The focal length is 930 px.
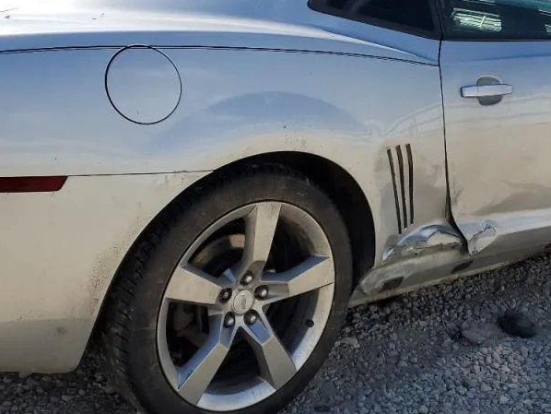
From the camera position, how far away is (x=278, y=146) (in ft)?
8.31

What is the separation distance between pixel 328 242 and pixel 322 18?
0.66 meters

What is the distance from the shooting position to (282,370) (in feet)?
9.26

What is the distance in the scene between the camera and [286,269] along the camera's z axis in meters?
2.85

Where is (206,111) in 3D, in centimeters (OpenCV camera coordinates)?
(-18, -25, 240)

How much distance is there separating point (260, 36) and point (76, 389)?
1.27m

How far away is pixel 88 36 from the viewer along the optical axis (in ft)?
7.51

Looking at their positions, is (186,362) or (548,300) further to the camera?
(548,300)

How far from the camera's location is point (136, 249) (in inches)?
95.5

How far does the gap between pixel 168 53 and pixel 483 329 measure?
72.1 inches

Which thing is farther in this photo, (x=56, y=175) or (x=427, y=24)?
(x=427, y=24)

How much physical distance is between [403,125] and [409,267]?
1.66 feet

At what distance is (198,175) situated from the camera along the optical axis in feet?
7.87

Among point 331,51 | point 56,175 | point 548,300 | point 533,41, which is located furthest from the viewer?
point 548,300

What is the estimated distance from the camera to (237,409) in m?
2.76

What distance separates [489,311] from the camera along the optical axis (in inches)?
147

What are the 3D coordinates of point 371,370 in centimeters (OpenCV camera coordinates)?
(33, 55, 324)

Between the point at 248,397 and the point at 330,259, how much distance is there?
468mm

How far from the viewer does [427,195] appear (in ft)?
9.77

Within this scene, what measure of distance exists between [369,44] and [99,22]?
854 millimetres

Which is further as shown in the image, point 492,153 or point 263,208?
point 492,153

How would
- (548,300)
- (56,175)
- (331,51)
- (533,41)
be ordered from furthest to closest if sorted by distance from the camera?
(548,300) → (533,41) → (331,51) → (56,175)

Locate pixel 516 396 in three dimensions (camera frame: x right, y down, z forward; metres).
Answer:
(0.80, 0.63, 3.16)
